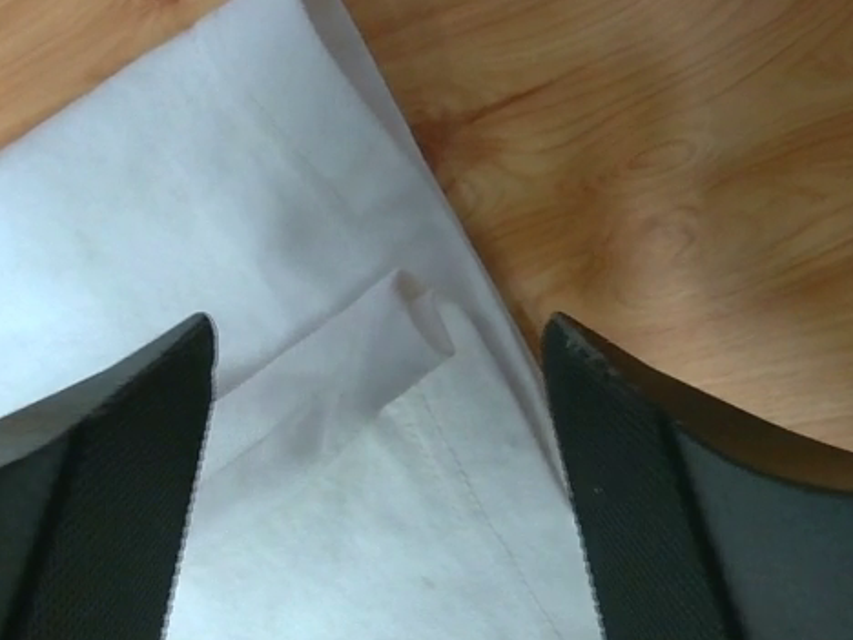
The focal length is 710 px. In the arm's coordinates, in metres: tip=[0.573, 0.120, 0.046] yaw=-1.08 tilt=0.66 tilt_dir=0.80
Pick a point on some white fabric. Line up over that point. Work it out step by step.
White fabric: at (241, 181)
Spot straight below the gripper: (380, 334)
Offset right in the picture ≈ -0.037 m
Offset up in the picture ≈ 0.029 m
Picture right, in the arm's axes = (cos(yaw), sin(yaw)) = (cos(-1.08), sin(-1.08)) = (0.471, -0.882)
Picture up, in the arm's axes = (-sin(yaw), cos(yaw)) = (0.882, 0.471)
Move = offset right × picture right + offset up × picture up = -0.037 × (0.471, -0.882) + 0.029 × (0.882, 0.471) = (0.008, 0.046) m
Goal = tip + move = (0.573, 0.120) + (0.008, 0.046) = (0.581, 0.166) m
Distance to move = √(0.008² + 0.046²) = 0.047 m
Lined up before moving (within 0.02 m)? 0.047 ≥ 0.02, so no
